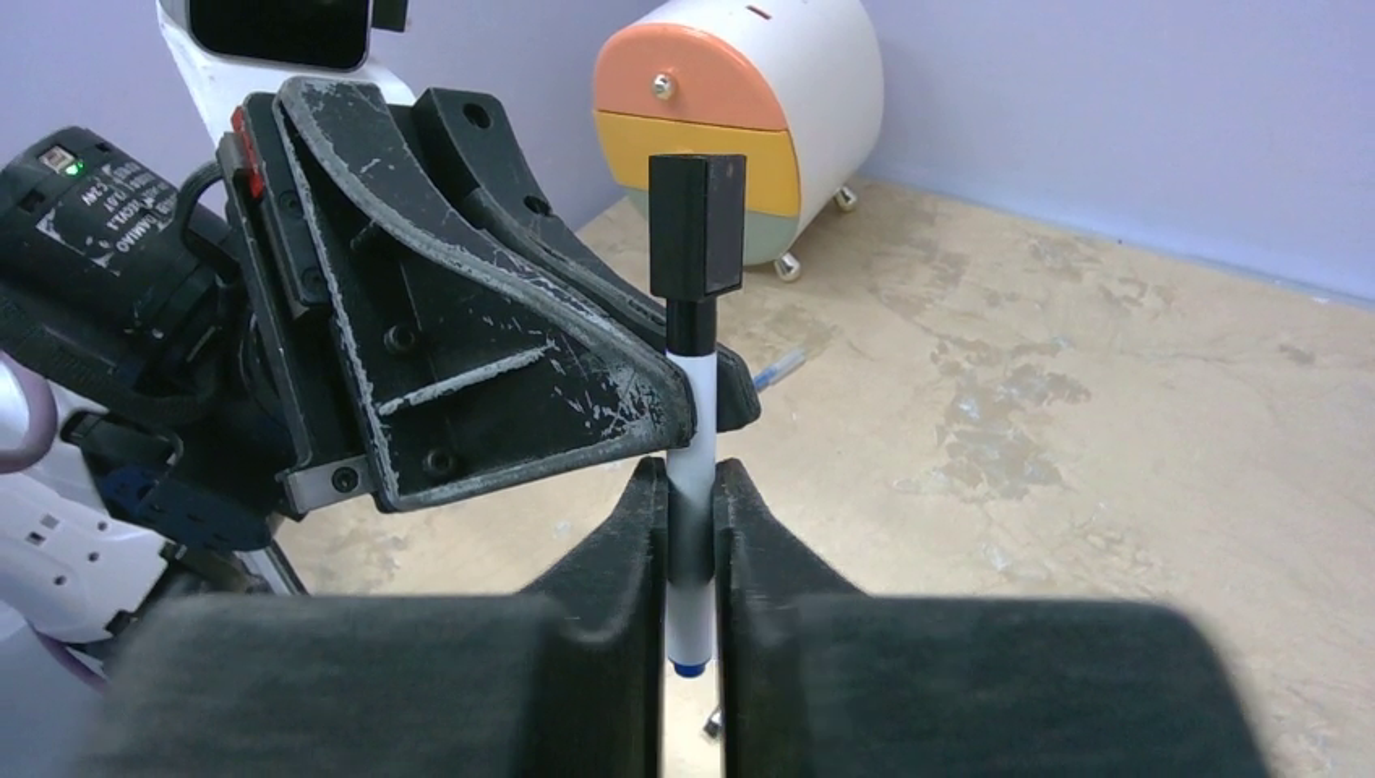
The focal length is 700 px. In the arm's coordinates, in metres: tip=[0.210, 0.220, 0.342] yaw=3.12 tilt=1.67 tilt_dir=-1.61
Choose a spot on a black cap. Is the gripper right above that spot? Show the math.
Black cap: at (698, 221)
Spot straight below the gripper: (693, 472)
Gap right in the image: about 0.016 m
Gap up in the image: about 0.002 m
Image right, in the arm's axes = (cos(yaw), sin(yaw)) = (cos(3.12), sin(3.12)) = (-1.000, 0.022)
Image up, in the arm's axes = (-sin(yaw), cos(yaw)) = (-0.022, -1.000)
Move = gap right * image right + gap up * image up = 0.016 * (-1.000, 0.022) + 0.002 * (-0.022, -1.000) = (-0.016, -0.002) m
Goal = tip + move = (0.210, 0.220) + (-0.016, -0.002) = (0.194, 0.218) m
Distance to move = sqrt((-0.016)^2 + (-0.002)^2) = 0.016 m
Lined up (within 0.02 m)? 0.016 < 0.02, so yes
